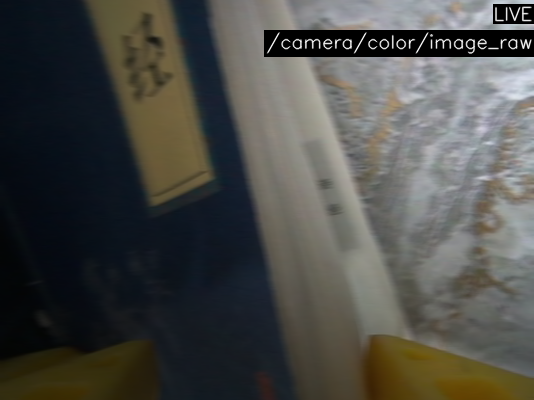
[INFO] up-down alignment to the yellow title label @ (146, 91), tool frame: 2.1 in up.
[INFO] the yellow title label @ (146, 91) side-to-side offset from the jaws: 1.1 in left.
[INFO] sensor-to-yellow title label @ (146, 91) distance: 4.0 in.
